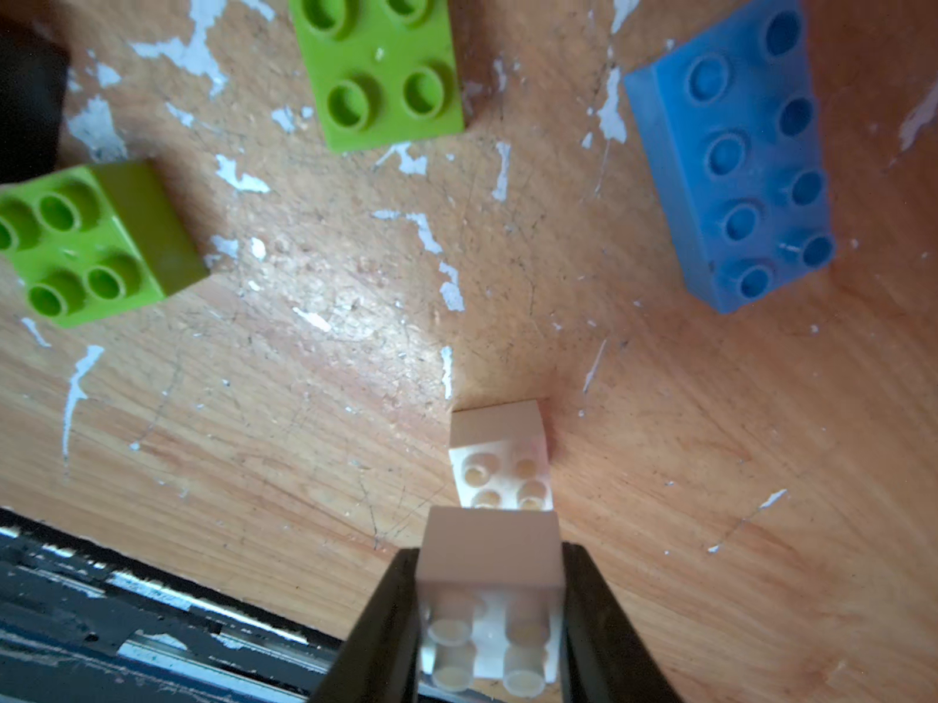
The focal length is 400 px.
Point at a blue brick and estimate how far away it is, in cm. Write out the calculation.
Location: (723, 101)
Edges: (707, 30), (785, 284)
Apparent span = √((785 - 707)² + (284 - 30)²) = 266 px
Real span ≈ 6.3 cm
Depth = focal length × real span / apparent span = 400 × 6.3 / 266 = 9.5 cm
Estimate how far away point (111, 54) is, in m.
0.10
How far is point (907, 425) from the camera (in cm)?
15.6
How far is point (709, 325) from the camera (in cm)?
13.4
